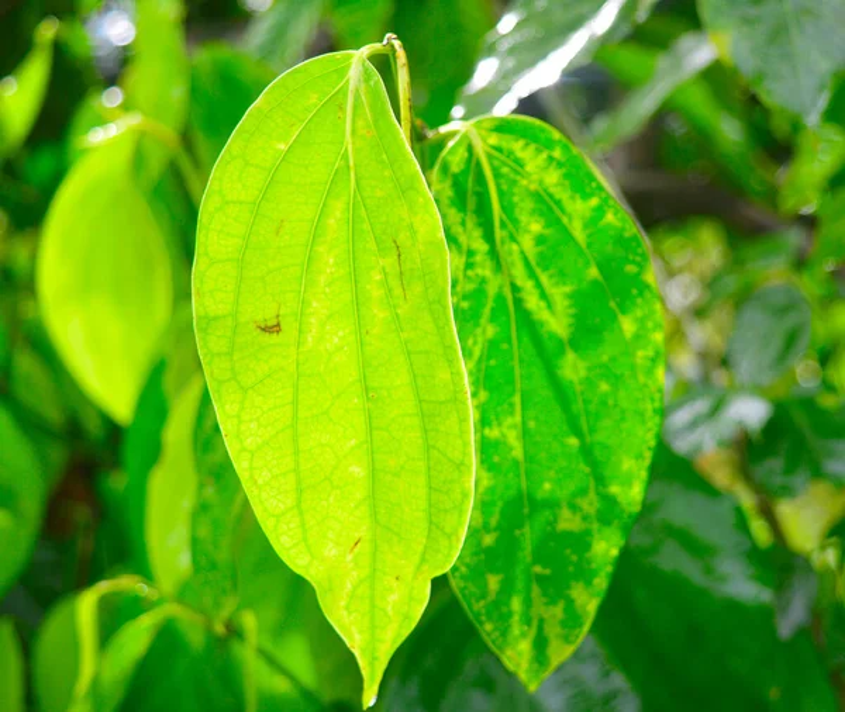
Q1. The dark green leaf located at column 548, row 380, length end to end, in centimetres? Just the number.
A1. 12.0

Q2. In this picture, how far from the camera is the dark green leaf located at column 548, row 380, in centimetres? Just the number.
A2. 31.8

